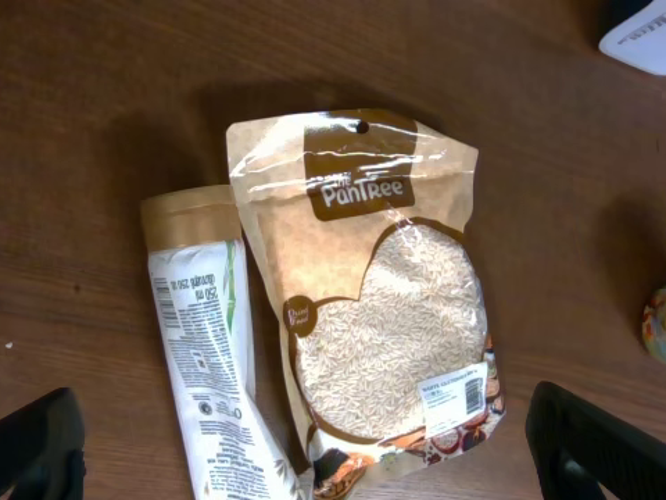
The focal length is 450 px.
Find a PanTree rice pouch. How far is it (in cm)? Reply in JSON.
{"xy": [351, 179], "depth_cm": 27.3}
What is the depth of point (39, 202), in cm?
23.4
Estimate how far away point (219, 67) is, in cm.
26.3
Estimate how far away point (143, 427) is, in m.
0.249
